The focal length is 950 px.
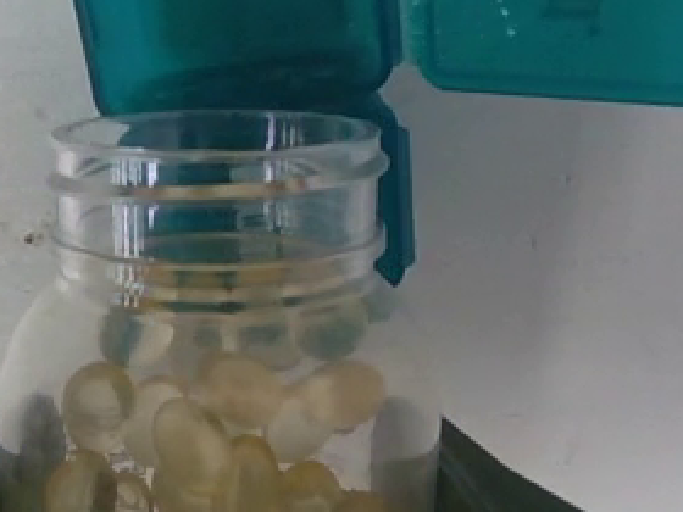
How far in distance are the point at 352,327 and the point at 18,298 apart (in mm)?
81

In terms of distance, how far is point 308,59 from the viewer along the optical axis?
0.121 m

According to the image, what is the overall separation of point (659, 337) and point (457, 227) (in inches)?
1.69

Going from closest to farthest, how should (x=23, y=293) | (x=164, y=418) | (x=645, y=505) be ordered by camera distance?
1. (x=164, y=418)
2. (x=23, y=293)
3. (x=645, y=505)

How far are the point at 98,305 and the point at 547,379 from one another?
0.332 ft

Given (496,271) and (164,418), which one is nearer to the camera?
(164,418)

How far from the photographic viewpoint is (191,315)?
3.61 inches

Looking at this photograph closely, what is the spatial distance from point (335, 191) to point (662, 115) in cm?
7.6

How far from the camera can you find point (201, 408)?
3.57 inches

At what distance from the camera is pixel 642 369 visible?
0.569 feet

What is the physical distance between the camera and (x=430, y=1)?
117 millimetres

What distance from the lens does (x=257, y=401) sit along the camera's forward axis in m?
0.091

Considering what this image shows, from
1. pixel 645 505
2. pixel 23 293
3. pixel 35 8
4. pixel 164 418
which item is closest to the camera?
pixel 164 418

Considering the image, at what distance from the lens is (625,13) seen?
10.6 cm

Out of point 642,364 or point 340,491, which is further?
point 642,364

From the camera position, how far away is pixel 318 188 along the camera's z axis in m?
0.094

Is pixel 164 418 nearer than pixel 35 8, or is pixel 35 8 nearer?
pixel 164 418

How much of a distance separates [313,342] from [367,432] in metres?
0.011

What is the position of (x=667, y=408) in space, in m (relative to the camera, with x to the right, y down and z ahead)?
(0.058, 0.028, 0.178)

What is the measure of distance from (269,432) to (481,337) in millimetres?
82

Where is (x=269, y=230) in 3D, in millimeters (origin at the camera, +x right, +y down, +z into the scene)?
(-7, -2, 92)

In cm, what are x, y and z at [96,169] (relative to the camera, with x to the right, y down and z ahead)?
(-2.4, -0.9, 9.2)

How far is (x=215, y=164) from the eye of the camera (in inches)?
3.58
